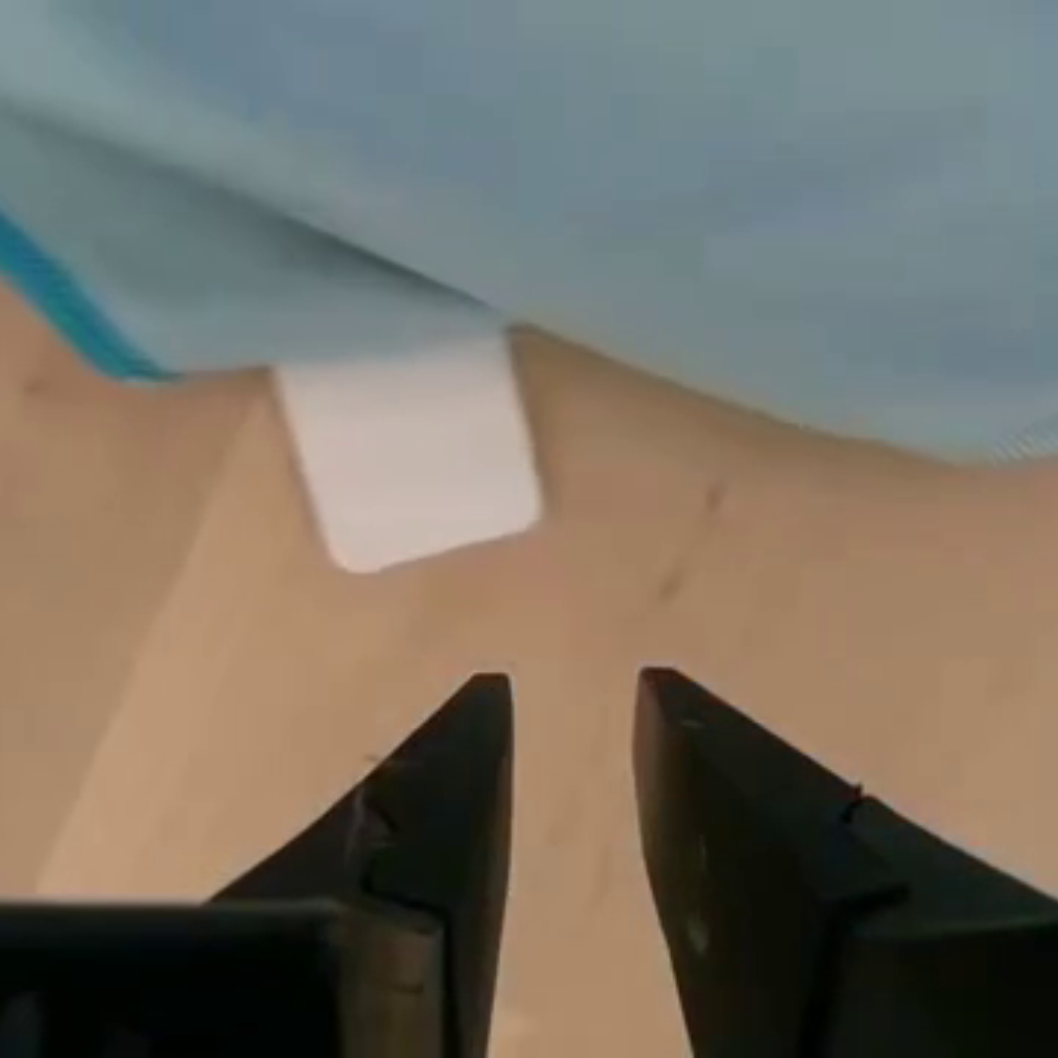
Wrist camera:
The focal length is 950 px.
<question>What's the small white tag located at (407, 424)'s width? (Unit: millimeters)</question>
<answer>approx. 37 millimetres</answer>
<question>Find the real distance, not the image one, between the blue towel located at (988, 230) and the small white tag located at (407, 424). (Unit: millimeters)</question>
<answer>approx. 97 millimetres</answer>
